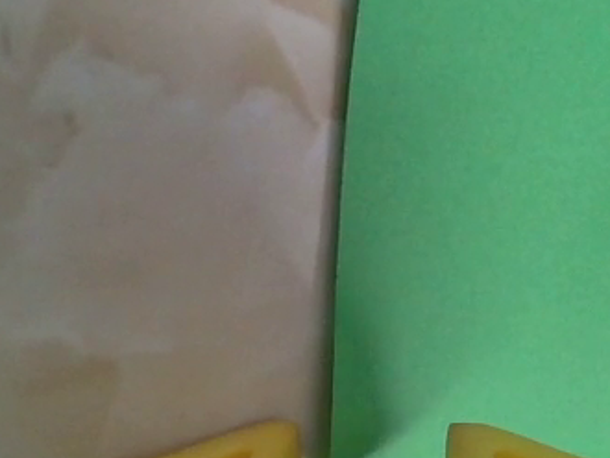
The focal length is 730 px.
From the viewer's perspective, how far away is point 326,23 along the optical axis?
0.080 meters

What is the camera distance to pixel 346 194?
88 mm

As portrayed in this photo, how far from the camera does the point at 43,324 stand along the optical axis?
7.3cm

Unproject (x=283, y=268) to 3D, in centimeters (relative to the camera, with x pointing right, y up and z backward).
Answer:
(-0.2, -0.5, -8.6)

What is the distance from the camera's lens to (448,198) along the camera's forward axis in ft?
0.317

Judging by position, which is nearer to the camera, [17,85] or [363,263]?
[17,85]

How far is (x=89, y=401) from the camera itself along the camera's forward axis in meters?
0.078

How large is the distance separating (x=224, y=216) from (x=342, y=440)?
0.123ft

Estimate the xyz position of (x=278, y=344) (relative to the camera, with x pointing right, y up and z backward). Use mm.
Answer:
(-3, -14, -90)

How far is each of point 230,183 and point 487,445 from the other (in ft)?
0.136

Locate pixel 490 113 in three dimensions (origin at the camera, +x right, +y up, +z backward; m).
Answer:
(0.025, 0.016, -0.097)

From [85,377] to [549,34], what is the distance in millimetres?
74

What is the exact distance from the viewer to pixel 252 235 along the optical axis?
8.3cm

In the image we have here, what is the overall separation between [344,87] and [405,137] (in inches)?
0.44

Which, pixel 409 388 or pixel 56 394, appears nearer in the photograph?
pixel 56 394

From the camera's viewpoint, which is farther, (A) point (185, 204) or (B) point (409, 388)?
(B) point (409, 388)

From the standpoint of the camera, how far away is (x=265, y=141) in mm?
80

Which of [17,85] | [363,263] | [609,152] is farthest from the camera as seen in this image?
[609,152]

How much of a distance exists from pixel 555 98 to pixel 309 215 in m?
0.043

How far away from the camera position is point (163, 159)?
74mm

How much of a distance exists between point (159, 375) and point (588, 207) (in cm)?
7.3

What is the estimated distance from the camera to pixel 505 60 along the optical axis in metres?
0.095

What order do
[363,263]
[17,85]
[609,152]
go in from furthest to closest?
[609,152] > [363,263] > [17,85]
